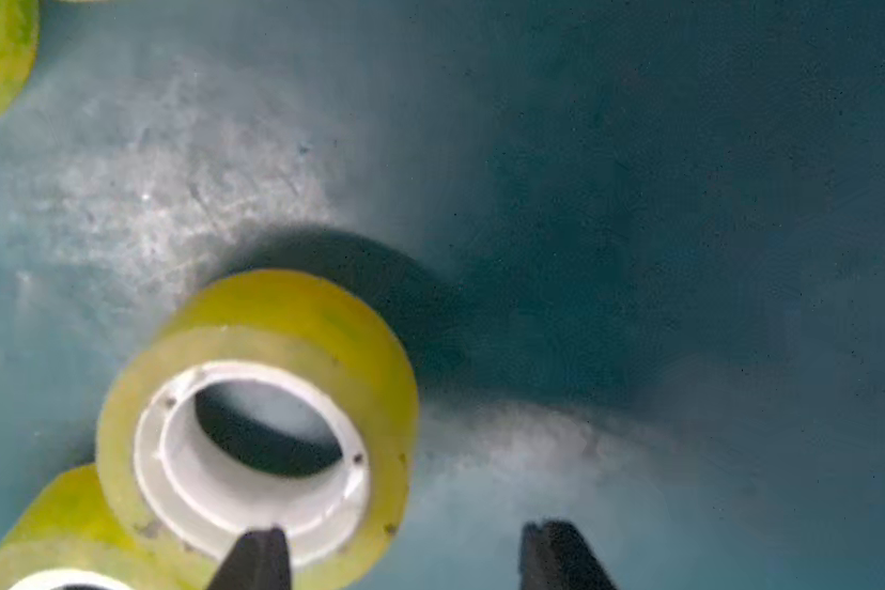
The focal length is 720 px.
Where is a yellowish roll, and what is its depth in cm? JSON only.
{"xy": [279, 331], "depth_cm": 10.2}
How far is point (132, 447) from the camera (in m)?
0.11
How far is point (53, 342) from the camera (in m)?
0.13
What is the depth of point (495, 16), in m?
0.11
